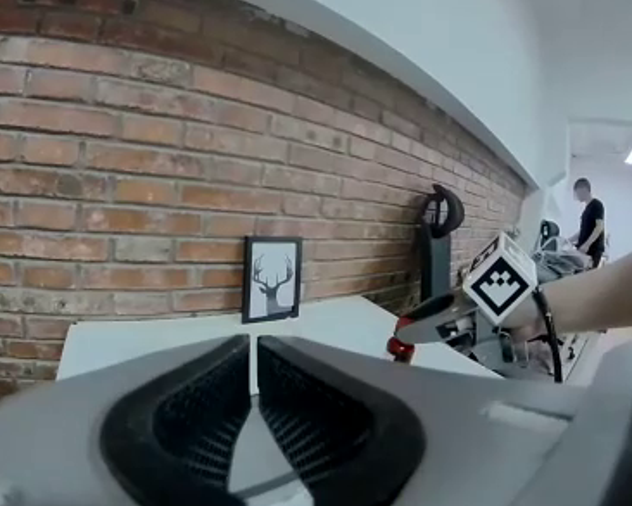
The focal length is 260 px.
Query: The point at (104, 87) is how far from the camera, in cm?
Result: 29.5
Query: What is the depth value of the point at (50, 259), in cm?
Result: 32.8
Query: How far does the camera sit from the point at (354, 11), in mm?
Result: 402
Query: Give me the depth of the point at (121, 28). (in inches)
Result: 10.7
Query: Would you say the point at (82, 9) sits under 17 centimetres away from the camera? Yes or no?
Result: no
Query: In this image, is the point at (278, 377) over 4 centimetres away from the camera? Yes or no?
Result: yes
